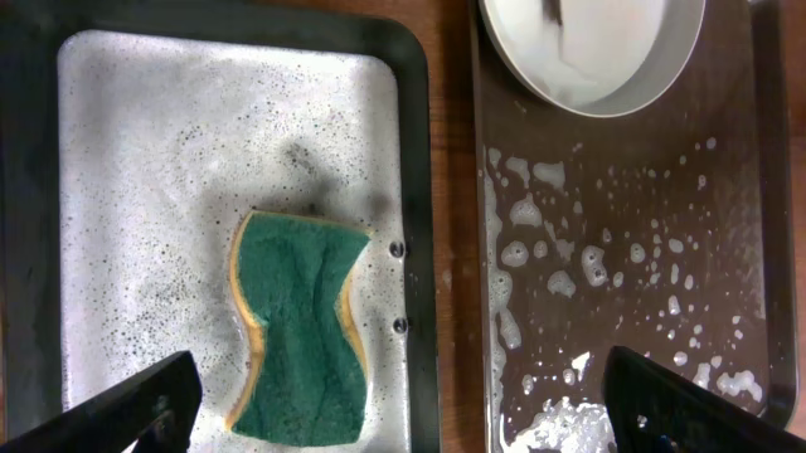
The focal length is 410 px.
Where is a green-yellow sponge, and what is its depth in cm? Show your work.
Location: (302, 327)
Edge pixels: (244, 328), (358, 331)
Size in the image = sqrt((358 - 244)^2 + (331 - 328)^2) = 114 px
Real size ≈ 5.9 cm
Distance = focal length * real size / size in the image = 410 * 5.9 / 114 = 21.2 cm
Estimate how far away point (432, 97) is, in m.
0.267
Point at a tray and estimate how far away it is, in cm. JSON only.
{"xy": [631, 253], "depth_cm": 31.3}
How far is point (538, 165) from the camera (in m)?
0.290
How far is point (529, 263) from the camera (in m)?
0.284
